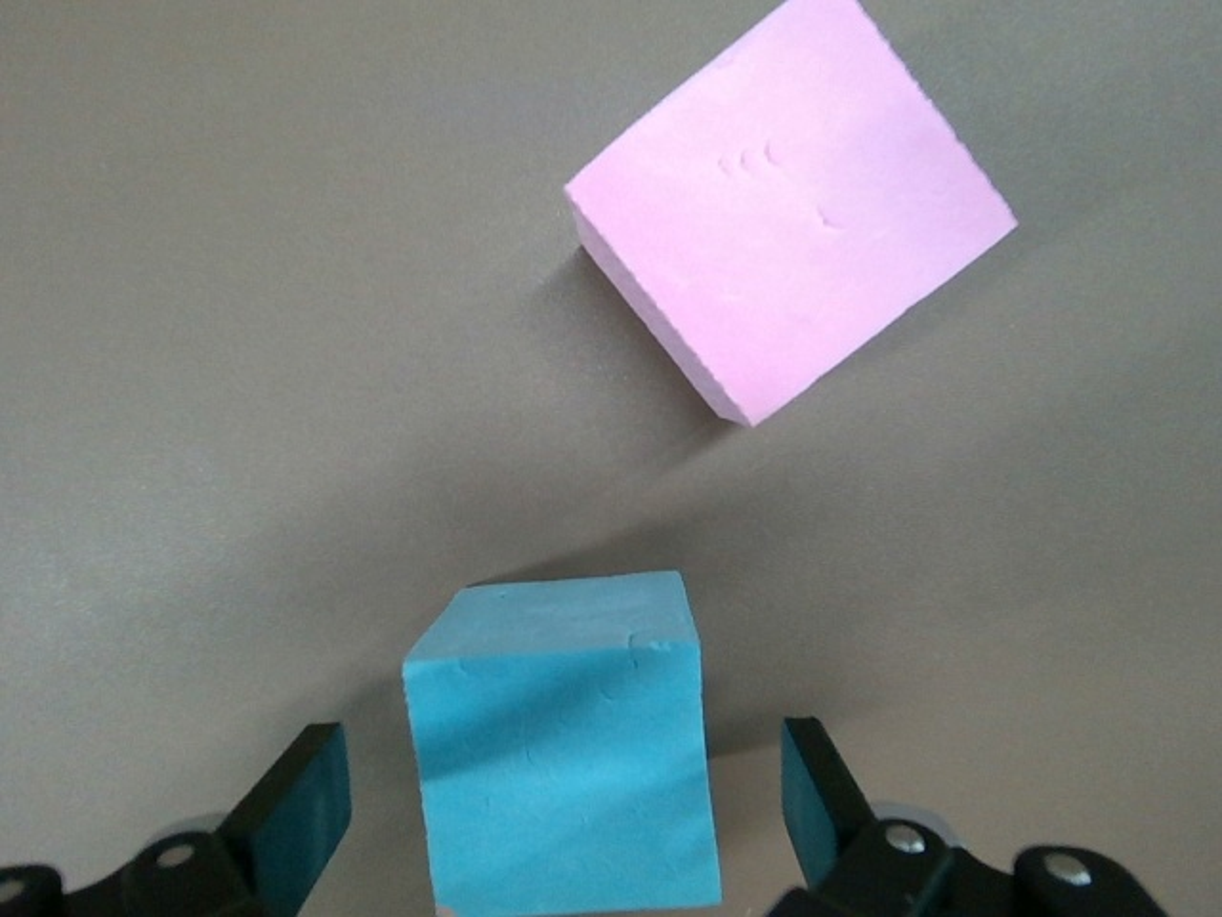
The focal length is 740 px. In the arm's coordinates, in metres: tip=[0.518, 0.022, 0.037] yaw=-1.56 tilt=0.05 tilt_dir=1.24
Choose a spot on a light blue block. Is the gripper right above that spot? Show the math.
Light blue block: at (564, 765)
Going straight down, the gripper lands at: (566, 730)
Offset right in the image ≈ 0.001 m
Offset up in the image ≈ 0.000 m
Image right, in the arm's axes = (cos(yaw), sin(yaw)) = (cos(-1.56), sin(-1.56)) = (0.011, -1.000)
Image up, in the arm's axes = (-sin(yaw), cos(yaw)) = (1.000, 0.011)
Move = offset right · image right + offset up · image up = 0.001 · (0.011, -1.000) + 0.000 · (1.000, 0.011) = (0.000, -0.001) m
New position = tip + move = (0.518, 0.022) + (0.000, -0.001) = (0.518, 0.021) m
Length of the move = √(0.000² + (-0.001)²) = 0.001 m
Lined up (within 0.02 m)? 0.001 < 0.02, so yes
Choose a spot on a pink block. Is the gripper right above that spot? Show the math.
Pink block: at (789, 226)
Going straight down, the gripper lands at: (566, 730)
Offset right in the image ≈ 0.046 m
Offset up in the image ≈ 0.106 m
Image right, in the arm's axes = (cos(yaw), sin(yaw)) = (cos(-1.56), sin(-1.56)) = (0.011, -1.000)
Image up, in the arm's axes = (-sin(yaw), cos(yaw)) = (1.000, 0.011)
Move = offset right · image right + offset up · image up = 0.046 · (0.011, -1.000) + 0.106 · (1.000, 0.011) = (0.107, -0.045) m
New position = tip + move = (0.518, 0.022) + (0.107, -0.045) = (0.625, -0.023) m
Length of the move = √(0.107² + (-0.045)²) = 0.116 m
Lined up (within 0.02 m)? 0.116 ≥ 0.02, so no
